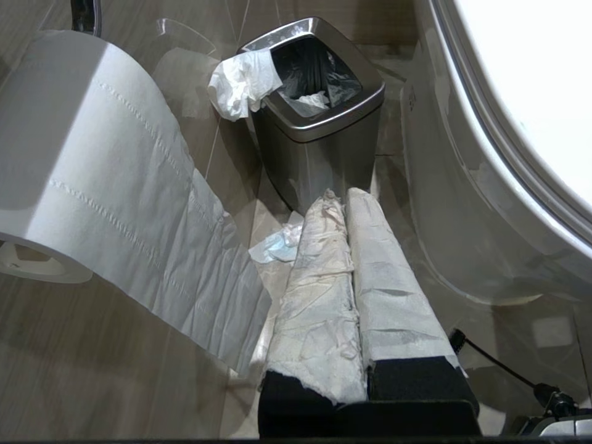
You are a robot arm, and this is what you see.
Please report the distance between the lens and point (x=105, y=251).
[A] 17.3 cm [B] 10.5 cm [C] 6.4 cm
A
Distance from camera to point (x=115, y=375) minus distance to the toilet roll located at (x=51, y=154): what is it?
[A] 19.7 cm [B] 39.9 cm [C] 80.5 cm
A
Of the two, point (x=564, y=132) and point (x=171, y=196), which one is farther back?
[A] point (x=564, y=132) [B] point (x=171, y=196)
A
